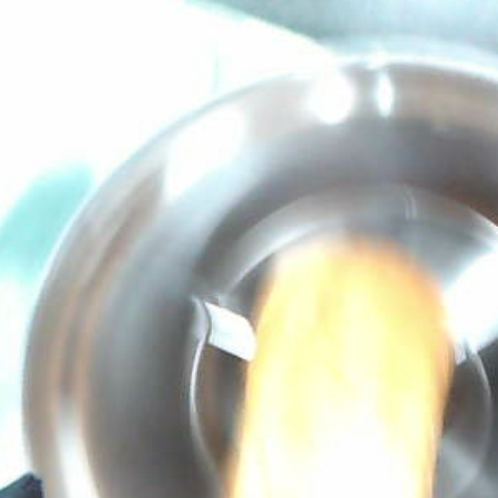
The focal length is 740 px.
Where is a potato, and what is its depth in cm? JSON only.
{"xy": [335, 435], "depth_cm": 16.6}
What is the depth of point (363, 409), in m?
0.166
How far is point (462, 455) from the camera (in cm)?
21.3
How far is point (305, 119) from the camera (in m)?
0.178
